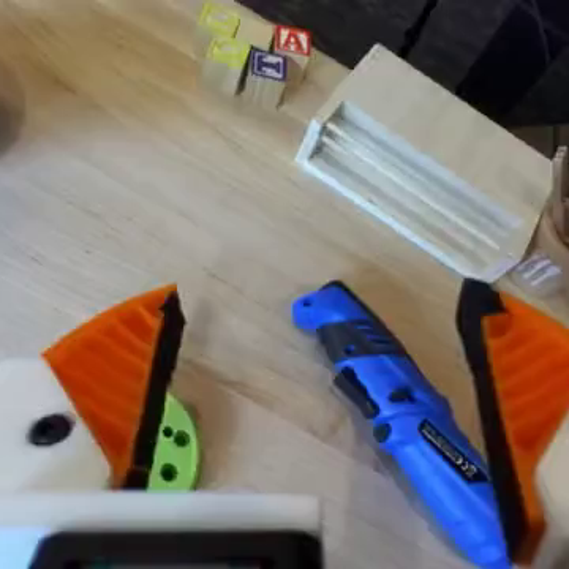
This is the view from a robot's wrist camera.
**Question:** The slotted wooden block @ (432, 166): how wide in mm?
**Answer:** 121 mm

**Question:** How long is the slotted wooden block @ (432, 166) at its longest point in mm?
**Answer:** 184 mm

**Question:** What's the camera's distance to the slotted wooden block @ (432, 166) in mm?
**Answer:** 443 mm

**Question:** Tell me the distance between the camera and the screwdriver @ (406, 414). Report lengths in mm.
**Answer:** 347 mm

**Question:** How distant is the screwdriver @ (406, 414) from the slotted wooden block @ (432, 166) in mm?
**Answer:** 196 mm

